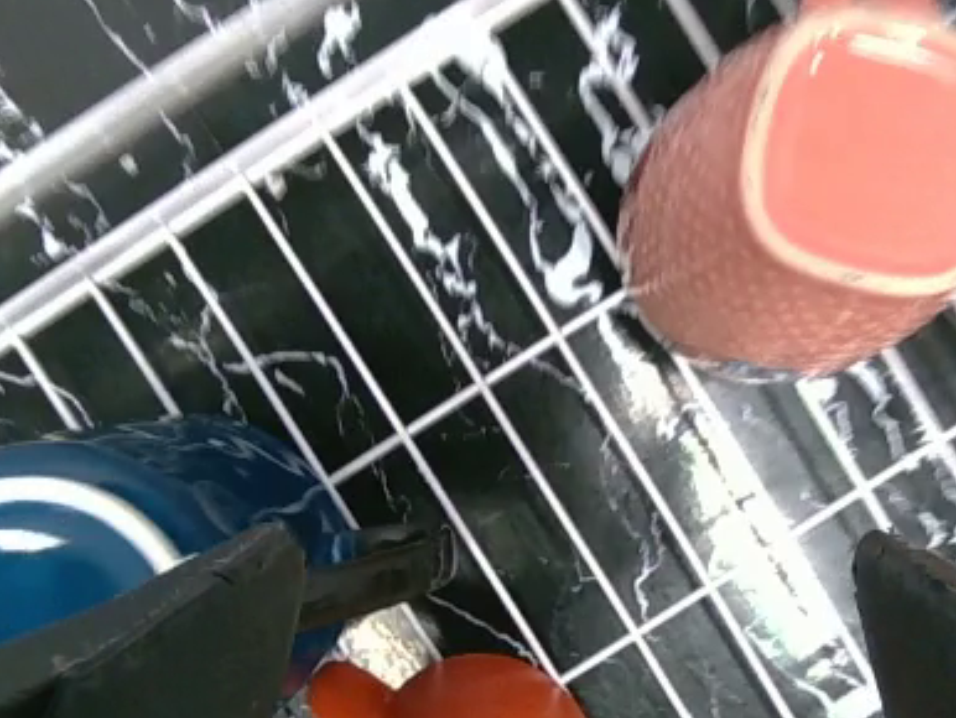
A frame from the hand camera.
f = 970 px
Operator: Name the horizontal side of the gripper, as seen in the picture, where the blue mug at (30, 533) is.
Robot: left
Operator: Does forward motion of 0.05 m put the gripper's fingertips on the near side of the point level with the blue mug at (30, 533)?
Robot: No.
